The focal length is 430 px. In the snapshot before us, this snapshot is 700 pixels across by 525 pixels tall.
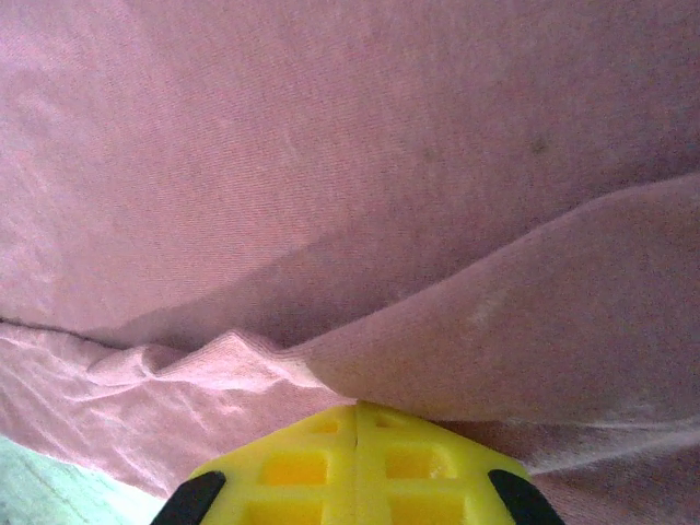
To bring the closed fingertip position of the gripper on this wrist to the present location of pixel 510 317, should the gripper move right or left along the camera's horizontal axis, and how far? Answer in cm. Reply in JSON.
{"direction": "right", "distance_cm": 2.7}

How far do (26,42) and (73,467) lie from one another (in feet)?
0.942

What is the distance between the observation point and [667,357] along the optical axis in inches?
2.57

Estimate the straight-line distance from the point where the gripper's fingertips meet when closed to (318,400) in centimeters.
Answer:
2.6

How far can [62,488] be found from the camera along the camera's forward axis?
0.345 metres

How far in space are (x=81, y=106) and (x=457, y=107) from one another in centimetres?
12.0

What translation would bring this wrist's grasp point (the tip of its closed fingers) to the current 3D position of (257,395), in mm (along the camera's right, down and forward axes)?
(-30, 6, 40)

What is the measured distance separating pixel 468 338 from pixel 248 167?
63 millimetres

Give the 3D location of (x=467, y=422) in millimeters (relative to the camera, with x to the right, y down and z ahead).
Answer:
(24, 33, 88)

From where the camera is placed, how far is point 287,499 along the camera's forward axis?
0.058m

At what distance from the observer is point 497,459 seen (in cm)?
6.6

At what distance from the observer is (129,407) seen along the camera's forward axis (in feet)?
0.607

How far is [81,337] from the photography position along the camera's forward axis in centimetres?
19.4

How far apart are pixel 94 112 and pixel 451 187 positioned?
113mm

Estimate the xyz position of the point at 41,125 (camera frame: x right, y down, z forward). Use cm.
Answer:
(-10.9, -4.8, 14.8)

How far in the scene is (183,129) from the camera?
10.9cm

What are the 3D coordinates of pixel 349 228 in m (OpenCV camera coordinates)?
(0.000, -0.008, 0.092)

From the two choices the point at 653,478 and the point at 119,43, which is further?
the point at 119,43

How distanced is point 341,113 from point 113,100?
78mm

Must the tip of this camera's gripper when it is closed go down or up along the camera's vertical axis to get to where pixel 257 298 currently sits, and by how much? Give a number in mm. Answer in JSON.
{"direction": "up", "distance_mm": 26}

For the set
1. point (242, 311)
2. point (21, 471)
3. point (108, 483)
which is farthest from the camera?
point (21, 471)

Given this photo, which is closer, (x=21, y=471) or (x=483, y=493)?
(x=483, y=493)

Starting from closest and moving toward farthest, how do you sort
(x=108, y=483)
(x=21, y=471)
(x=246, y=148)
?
(x=246, y=148) < (x=108, y=483) < (x=21, y=471)

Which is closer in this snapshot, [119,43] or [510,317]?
[510,317]

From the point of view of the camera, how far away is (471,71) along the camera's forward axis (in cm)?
6.8

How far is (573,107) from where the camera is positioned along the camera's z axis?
62 mm

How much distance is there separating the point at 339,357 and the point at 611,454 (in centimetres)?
5.5
